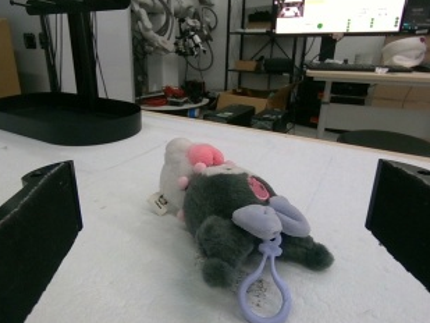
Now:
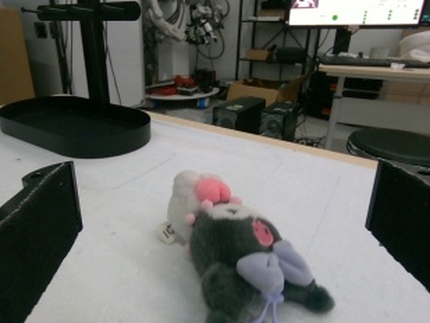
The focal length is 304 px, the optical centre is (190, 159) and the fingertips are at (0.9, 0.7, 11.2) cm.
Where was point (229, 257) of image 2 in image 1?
[224, 210]
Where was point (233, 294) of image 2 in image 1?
[229, 242]
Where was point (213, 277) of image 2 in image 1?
[208, 228]
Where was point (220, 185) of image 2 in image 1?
[213, 150]
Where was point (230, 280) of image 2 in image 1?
[226, 230]
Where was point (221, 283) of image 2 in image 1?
[217, 232]
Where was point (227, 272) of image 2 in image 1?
[223, 222]
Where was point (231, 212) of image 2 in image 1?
[226, 169]
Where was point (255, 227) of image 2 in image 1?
[250, 182]
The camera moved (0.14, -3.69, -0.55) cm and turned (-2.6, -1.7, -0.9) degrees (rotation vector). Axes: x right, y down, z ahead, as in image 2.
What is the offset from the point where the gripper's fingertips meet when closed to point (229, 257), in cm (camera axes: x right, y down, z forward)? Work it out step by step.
In image 1: (224, 210)
Lens distortion: small
Corrected for the turn = (224, 210) rotated by (2.6, 1.7, 0.9) degrees = (232, 197)
Disparity in y = 197 - 257 = -60 px
Pixels from centre = 197 - 159 = 38 px
Depth = (focal length · move down - pixels from centre · move ahead) / disparity = (304 · (-3.69) - 38 · (-0.55)) / (-60) = (-1121.76 - (-20.9)) / (-60) = -1100.86 / (-60) = 18.3 cm
Right of the camera = (x - centre x) · depth / focal length = (229 - 190) · 18.3 / 304 = 2.3 cm
Down from the camera = (y - centre y) · depth / focal length = (257 - 159) · 18.3 / 304 = 5.9 cm
Offset = (right, down, depth) - fingertips = (2.3, 5.9, 18.3) - (0.9, 0.7, 11.2) = (1.4, 5.2, 7.1) cm
Between the fingers? no
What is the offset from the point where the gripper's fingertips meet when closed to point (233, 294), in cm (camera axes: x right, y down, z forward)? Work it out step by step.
In image 1: (229, 242)
Lens distortion: small
Corrected for the turn = (229, 242) rotated by (2.6, 1.7, 0.9) degrees = (237, 228)
Disparity in y = 228 - 294 = -66 px
Pixels from centre = 228 - 159 = 69 px
Depth = (focal length · move down - pixels from centre · move ahead) / disparity = (304 · (-3.69) - 69 · (-0.55)) / (-66) = (-1121.76 - (-37.95)) / (-66) = -1083.81 / (-66) = 16.4 cm
Right of the camera = (x - centre x) · depth / focal length = (233 - 190) · 16.4 / 304 = 2.3 cm
Down from the camera = (y - centre y) · depth / focal length = (294 - 159) · 16.4 / 304 = 7.3 cm
Offset = (right, down, depth) - fingertips = (2.3, 7.3, 16.4) - (0.9, 0.7, 11.2) = (1.4, 6.6, 5.2) cm
Between the fingers? no
